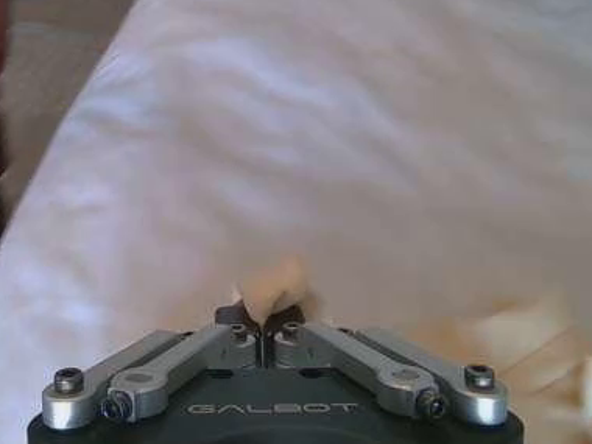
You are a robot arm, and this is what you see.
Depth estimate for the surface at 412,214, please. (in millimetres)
580 mm.
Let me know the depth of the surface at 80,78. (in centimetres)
164.3 cm.
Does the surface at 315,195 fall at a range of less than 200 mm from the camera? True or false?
False.
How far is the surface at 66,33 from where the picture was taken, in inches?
70.8 in.
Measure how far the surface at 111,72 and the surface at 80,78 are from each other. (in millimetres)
1136 mm.
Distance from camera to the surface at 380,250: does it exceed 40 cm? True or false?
True.
